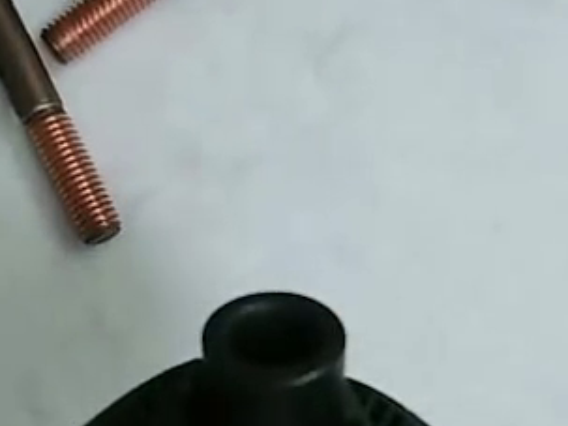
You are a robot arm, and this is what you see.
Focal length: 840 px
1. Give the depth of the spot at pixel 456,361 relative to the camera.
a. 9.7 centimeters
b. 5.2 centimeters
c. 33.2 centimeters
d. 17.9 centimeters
d
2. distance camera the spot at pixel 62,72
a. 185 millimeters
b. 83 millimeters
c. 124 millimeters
a
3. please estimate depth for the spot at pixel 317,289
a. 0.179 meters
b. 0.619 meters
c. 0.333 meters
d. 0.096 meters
a
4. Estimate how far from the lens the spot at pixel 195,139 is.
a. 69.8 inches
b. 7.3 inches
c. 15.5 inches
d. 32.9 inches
b
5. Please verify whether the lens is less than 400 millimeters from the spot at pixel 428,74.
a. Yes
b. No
a
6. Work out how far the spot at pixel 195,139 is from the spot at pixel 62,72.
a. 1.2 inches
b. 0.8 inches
a
